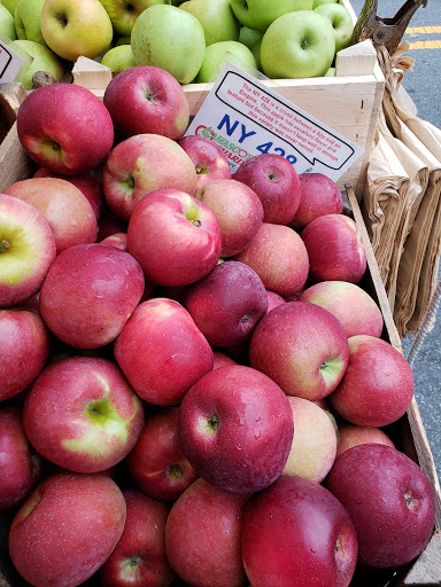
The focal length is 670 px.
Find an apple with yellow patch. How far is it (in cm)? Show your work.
Location: (83, 414)
Endpoints: (32, 385), (134, 444)
Size in pixels = sqrt((134 - 32)^2 + (444 - 385)^2) = 118 px
True size: about 7.6 cm
Depth = focal length * true size / size in pixels = 670 * 7.6 / 118 = 43.2 cm
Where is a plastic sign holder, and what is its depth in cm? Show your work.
Location: (268, 126)
Endpoints: (206, 99), (350, 163)
Size in pixels = sqrt((350 - 206)^2 + (163 - 99)^2) = 158 px
True size: about 15.0 cm
Depth = focal length * true size / size in pixels = 670 * 15.0 / 158 = 63.6 cm
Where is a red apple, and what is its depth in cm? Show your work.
Location: (237, 429)
Endpoints: (223, 367), (250, 492)
Size in pixels = sqrt((250 - 223)^2 + (492 - 367)^2) = 128 px
True size: about 8.0 cm
Depth = focal length * true size / size in pixels = 670 * 8.0 / 128 = 41.9 cm
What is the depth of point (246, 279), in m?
0.50
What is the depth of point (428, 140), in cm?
72.4
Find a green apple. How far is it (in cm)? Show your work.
Location: (169, 41)
Endpoints: (139, 15), (200, 68)
Size in pixels = sqrt((200 - 139)^2 + (68 - 15)^2) = 81 px
True size: about 7.8 cm
Depth = focal length * true size / size in pixels = 670 * 7.8 / 81 = 64.5 cm
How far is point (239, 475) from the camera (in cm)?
41.2
